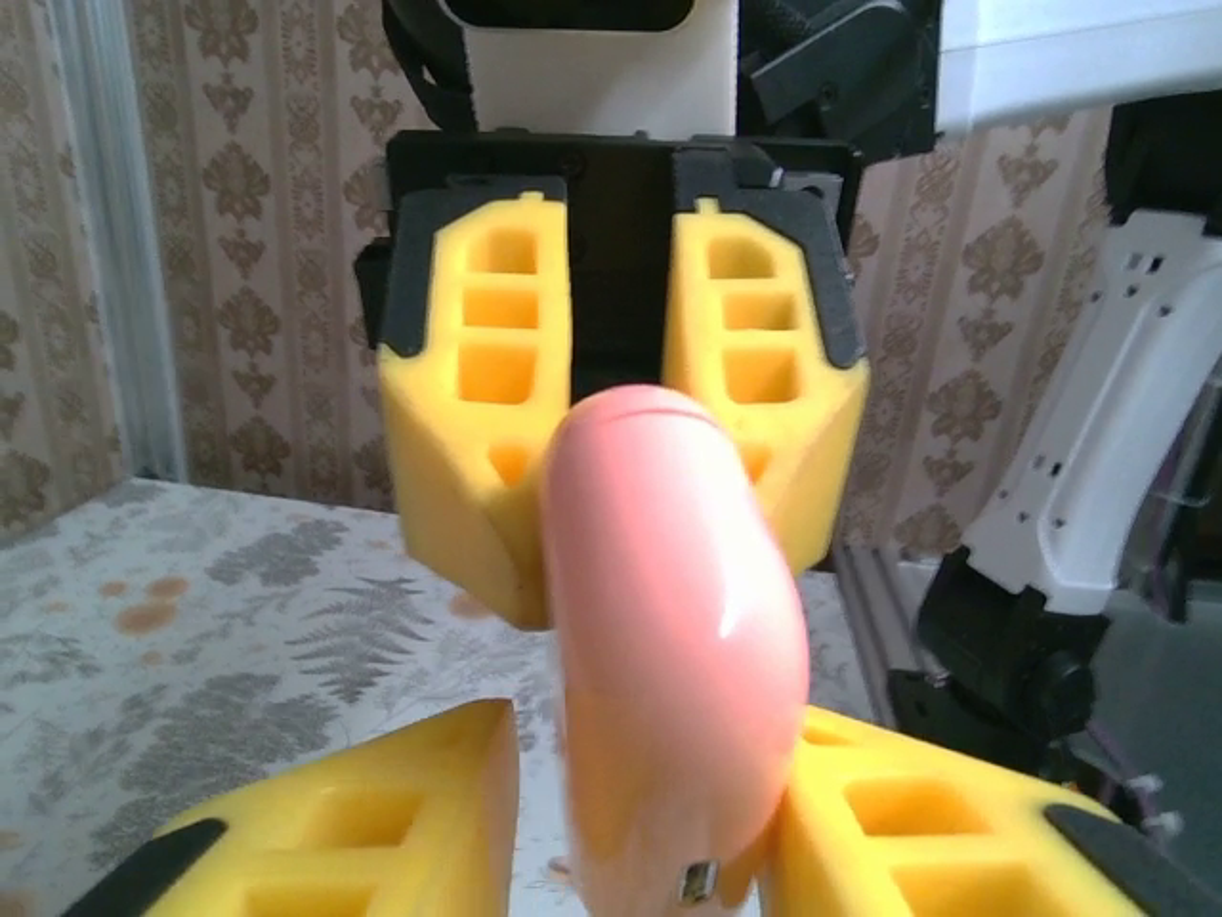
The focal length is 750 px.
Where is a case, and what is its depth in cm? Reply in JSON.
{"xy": [678, 612], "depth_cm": 5.6}
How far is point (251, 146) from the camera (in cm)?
68.8
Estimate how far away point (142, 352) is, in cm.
75.5
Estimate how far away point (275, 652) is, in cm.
52.0
